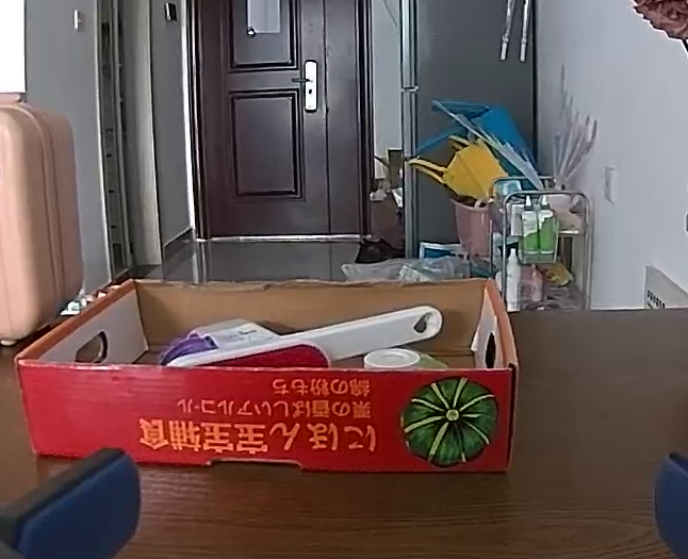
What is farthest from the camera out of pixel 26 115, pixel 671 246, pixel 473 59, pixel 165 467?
pixel 473 59

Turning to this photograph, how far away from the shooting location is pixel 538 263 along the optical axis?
2.186 meters

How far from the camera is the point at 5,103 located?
73.7 cm

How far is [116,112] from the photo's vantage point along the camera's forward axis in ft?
13.373

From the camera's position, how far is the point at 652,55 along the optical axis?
1.614m

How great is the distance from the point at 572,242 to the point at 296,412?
1.949 m

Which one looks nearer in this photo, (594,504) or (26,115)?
(594,504)

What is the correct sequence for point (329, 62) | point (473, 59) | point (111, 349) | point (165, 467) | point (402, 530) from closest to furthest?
point (402, 530) < point (165, 467) < point (111, 349) < point (473, 59) < point (329, 62)

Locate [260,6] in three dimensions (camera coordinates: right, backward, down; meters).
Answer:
(-0.555, -4.889, -1.749)

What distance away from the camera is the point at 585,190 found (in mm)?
2333

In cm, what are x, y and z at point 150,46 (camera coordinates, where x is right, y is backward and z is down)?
(-111.5, -430.1, -132.0)

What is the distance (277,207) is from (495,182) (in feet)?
8.765

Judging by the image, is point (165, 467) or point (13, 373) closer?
point (165, 467)

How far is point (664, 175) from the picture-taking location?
158.0cm

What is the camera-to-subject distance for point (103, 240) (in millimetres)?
3785

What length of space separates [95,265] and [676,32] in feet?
11.320

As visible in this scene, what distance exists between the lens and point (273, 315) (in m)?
0.714

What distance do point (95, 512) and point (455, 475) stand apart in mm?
401

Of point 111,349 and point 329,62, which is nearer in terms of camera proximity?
point 111,349

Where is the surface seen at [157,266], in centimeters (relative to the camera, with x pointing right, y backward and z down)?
(-107.6, -448.2, -7.1)

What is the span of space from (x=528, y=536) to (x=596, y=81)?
1971 mm

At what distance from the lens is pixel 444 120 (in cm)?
319.2

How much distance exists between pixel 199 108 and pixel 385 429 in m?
4.834
